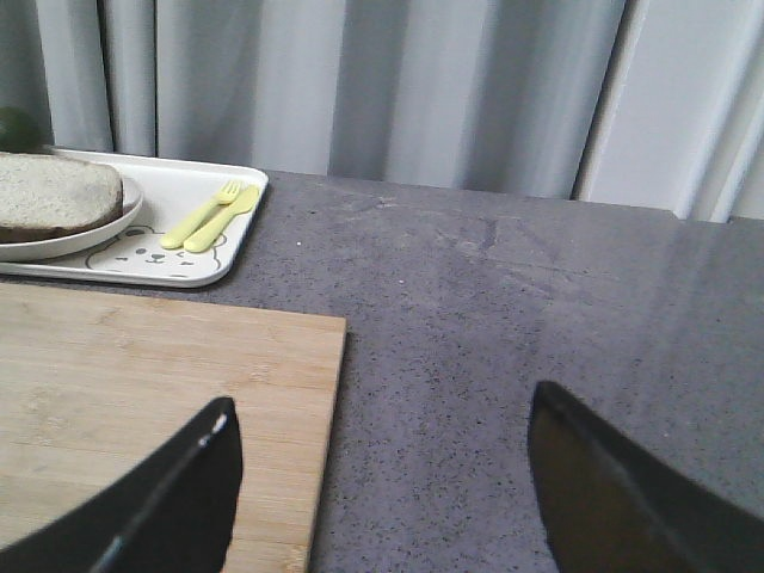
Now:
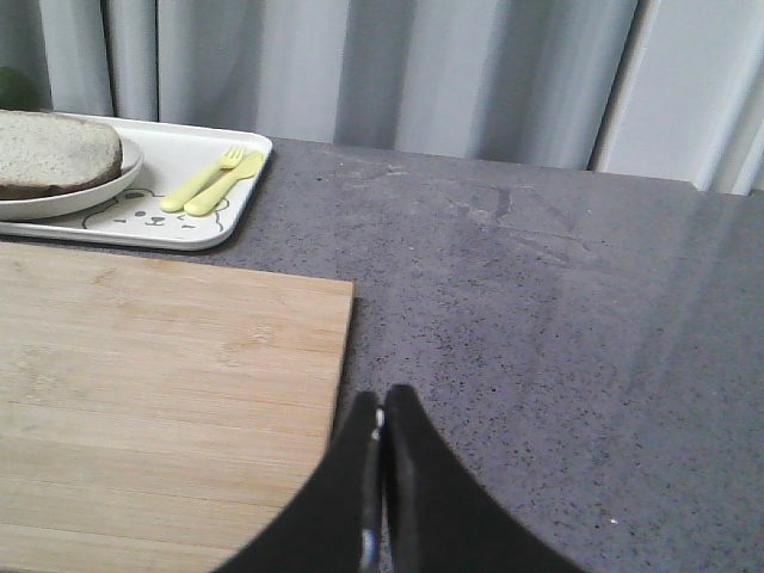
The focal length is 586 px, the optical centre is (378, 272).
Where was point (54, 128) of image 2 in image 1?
[58, 170]
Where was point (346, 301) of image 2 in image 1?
[339, 337]
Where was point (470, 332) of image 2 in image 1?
[457, 365]
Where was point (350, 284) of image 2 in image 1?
[342, 320]
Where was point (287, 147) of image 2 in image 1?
[282, 180]
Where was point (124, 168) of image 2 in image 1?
[126, 207]
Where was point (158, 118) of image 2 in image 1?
[157, 152]
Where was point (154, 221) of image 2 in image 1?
[154, 258]
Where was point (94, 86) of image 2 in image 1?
[95, 122]
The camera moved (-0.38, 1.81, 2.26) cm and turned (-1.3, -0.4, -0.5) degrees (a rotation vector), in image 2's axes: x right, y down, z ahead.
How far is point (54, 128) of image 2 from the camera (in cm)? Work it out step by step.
In image 1: (58, 170)
Lens distortion: small
Without the rotation = (58, 170) rotated by (1.3, 0.4, 0.5) degrees = (63, 154)
Disparity in y = 154 − 128 = 26 px
Pixels from centre = 154 − 272 = -118 px
Depth = (focal length × move down − pixels from centre × move ahead) ÷ disparity = (586 × 1.81 − (-118) × 2.26) ÷ 26 = (1060.66 − (-266.68)) ÷ 26 = 1327.34 ÷ 26 = 51.1 cm
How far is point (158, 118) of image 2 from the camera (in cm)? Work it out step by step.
In image 1: (157, 152)
Lens distortion: small
Without the rotation = (157, 152) rotated by (1.3, 0.4, 0.5) degrees = (162, 136)
Disparity in y = 136 − 118 = 18 px
Pixels from centre = 136 − 272 = -136 px
Depth = (focal length × move down − pixels from centre × move ahead) ÷ disparity = (586 × 1.81 − (-136) × 2.26) ÷ 18 = (1060.66 − (-307.36)) ÷ 18 = 1368.02 ÷ 18 = 76.0 cm
